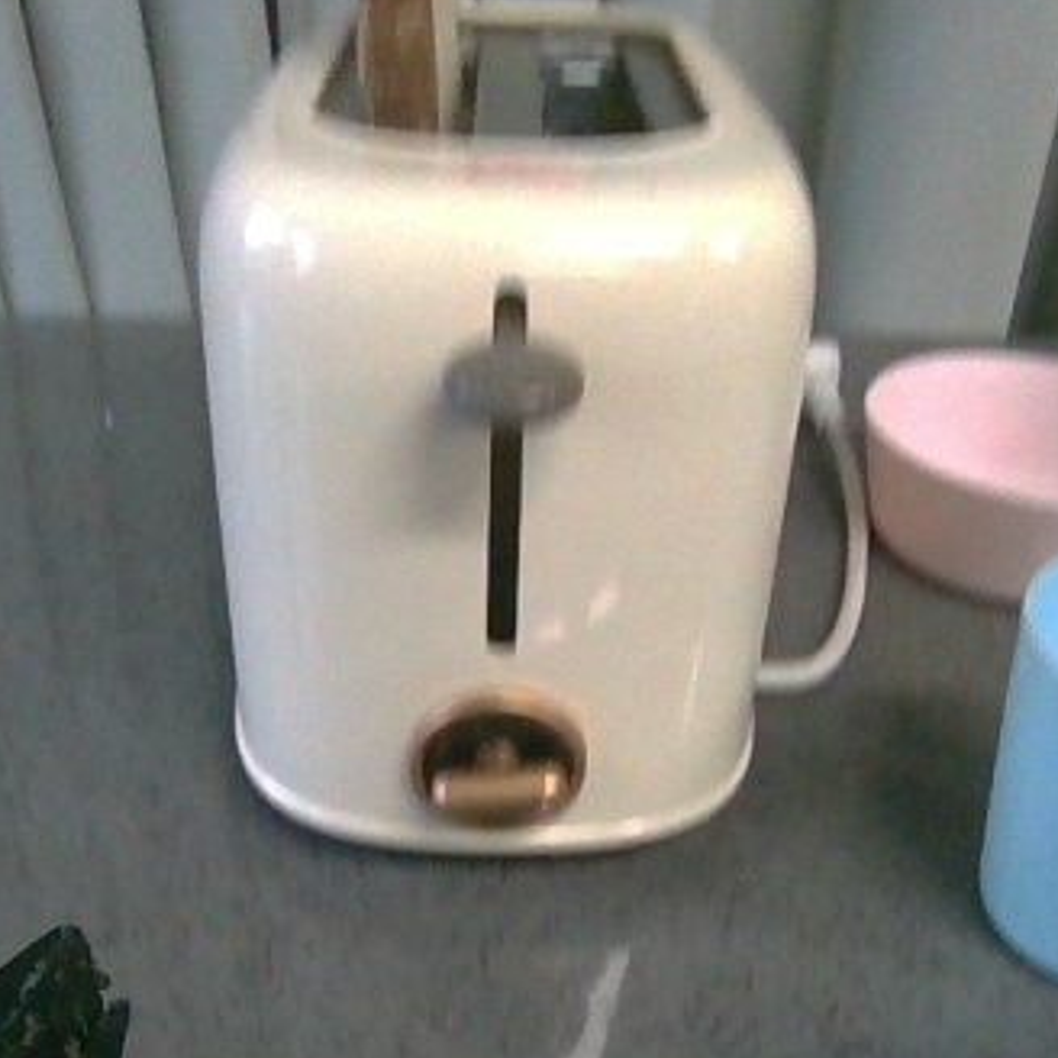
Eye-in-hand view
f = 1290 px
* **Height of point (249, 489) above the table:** 10.0 cm
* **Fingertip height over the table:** 14.8 cm
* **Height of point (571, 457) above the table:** 11.6 cm
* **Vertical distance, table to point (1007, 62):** 12.1 cm
